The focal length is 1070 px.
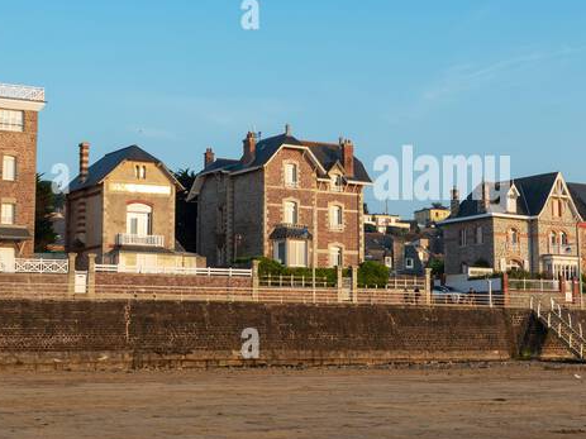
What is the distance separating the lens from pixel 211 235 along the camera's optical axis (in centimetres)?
6522

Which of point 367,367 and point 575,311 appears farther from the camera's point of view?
point 575,311

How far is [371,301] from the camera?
141ft

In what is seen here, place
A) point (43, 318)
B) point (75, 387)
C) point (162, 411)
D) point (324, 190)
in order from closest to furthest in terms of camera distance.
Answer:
point (162, 411) → point (75, 387) → point (43, 318) → point (324, 190)

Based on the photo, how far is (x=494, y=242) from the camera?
68.5 meters

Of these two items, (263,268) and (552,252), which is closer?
(263,268)

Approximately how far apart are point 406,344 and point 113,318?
1159 cm

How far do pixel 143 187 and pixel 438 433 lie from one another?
46666 mm

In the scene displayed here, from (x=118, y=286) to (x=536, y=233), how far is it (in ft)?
121

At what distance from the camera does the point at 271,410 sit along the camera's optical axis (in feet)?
57.1

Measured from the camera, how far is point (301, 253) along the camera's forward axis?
5944 cm

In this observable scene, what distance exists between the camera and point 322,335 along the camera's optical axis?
40.3 m

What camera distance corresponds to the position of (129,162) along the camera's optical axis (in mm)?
58700

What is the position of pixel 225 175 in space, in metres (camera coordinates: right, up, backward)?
(-3.80, 2.57, -63.42)

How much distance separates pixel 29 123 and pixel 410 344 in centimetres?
2472

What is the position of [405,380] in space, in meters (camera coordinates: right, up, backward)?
(2.96, -4.23, -27.91)

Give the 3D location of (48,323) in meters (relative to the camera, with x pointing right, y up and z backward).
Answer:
(-7.78, -3.37, -35.87)

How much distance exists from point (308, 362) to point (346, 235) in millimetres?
22928

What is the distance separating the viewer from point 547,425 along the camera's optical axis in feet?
46.6

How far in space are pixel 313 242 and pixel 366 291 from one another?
16.7m

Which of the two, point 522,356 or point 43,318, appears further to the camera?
point 522,356

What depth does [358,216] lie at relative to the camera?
62238 millimetres

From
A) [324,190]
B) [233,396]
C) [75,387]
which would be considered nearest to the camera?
[233,396]
